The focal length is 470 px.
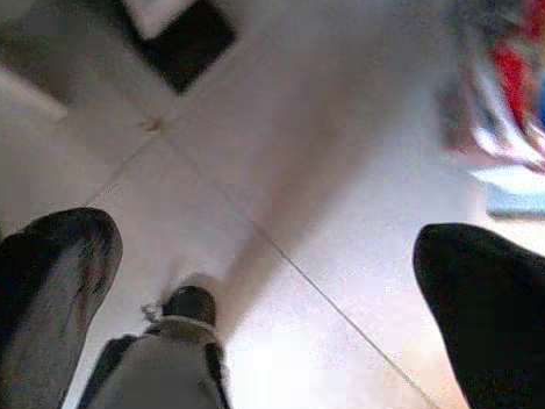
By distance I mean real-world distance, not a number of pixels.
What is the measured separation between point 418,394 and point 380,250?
0.196 m

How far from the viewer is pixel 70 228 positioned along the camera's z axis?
0.257ft

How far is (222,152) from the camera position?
61.7 centimetres

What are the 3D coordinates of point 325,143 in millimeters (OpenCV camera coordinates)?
(70, -81, 629)

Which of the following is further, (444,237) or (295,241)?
(295,241)

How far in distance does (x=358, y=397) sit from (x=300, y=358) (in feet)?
0.302

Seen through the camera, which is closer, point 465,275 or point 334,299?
point 465,275

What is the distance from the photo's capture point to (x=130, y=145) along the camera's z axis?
0.612 meters

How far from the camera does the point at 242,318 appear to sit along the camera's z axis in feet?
2.058

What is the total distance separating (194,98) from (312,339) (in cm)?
35.4

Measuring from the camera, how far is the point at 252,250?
632 mm

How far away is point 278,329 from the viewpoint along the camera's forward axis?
0.629m

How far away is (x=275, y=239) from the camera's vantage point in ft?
2.065

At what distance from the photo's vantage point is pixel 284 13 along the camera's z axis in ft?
2.022

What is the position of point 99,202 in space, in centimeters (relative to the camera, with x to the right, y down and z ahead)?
(-23.2, -0.2, 61.5)

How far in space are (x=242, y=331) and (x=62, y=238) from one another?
0.577m

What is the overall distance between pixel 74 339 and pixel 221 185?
545mm

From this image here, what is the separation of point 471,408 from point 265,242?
54.8cm

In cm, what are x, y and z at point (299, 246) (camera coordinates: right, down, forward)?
(3.4, 5.5, 62.5)

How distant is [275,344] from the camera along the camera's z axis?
24.77 inches
